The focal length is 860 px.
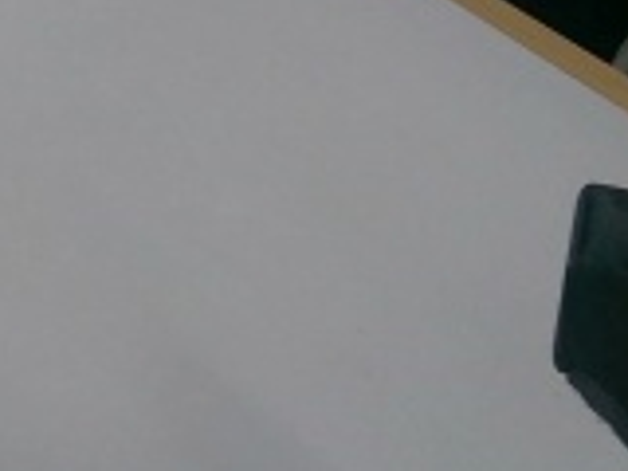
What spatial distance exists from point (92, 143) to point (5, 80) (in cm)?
3.6

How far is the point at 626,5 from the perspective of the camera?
1721 millimetres

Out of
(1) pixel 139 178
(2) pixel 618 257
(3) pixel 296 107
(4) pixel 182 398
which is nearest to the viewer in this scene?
(2) pixel 618 257

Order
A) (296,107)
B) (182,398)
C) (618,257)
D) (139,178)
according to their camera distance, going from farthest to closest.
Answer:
(296,107) → (139,178) → (182,398) → (618,257)

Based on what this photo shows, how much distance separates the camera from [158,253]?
0.230 metres

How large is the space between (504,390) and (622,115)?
0.212 m

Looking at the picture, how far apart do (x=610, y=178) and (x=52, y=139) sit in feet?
0.747

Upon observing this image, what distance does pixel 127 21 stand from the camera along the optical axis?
308 millimetres

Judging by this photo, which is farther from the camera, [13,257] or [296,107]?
[296,107]

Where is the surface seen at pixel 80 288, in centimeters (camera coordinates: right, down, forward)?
(-5.9, 1.3, 20.9)

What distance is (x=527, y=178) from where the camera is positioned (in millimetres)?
341

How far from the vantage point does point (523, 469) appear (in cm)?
23.2

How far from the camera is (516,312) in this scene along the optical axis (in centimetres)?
27.8

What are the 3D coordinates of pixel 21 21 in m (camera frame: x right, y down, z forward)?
(-0.101, -0.074, 0.280)

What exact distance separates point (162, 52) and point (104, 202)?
8.8cm

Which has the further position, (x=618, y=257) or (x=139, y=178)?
(x=139, y=178)

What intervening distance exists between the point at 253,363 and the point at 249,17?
0.581ft

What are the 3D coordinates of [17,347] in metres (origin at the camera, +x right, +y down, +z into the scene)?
(-0.068, 0.026, 0.189)

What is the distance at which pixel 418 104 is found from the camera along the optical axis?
1.150 ft

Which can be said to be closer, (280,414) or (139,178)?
(280,414)

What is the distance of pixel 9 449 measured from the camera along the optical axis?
0.562 feet

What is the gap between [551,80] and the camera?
416 millimetres
